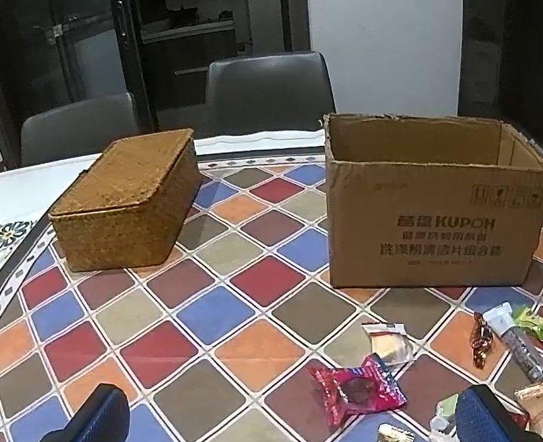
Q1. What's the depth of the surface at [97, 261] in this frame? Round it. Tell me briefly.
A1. I'd estimate 52cm.

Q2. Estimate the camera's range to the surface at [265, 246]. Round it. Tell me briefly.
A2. About 53cm from the camera.

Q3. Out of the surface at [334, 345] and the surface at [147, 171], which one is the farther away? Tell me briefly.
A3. The surface at [147, 171] is further.

